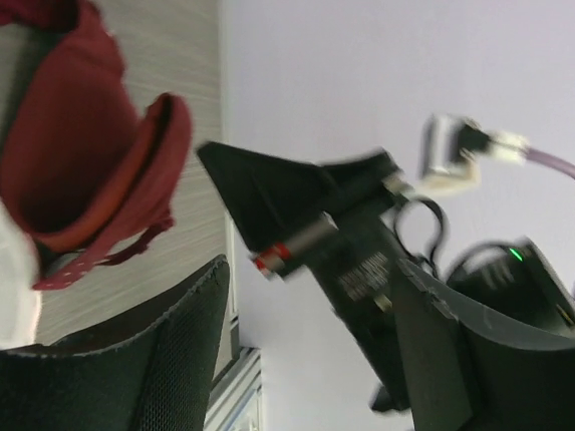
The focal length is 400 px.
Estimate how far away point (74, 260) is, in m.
0.271
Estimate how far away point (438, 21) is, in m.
0.552
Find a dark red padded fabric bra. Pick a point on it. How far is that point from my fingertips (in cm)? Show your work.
Where the fingertips would meet: at (313, 267), depth ≈ 14.9 cm
Dark red padded fabric bra: at (90, 171), depth ≈ 31.0 cm
Forward = object depth - fingertip depth = 31.0 - 14.9 = 16.1 cm
Right of the fingertips ≈ -18.0 cm
Down from the fingertips ≈ -5.5 cm
Straight-line distance = sqrt(forward^2 + right^2 + down^2) = sqrt(16.1^2 + (-18.0)^2 + (-5.5)^2) = 24.8 cm
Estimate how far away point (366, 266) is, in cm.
22.4
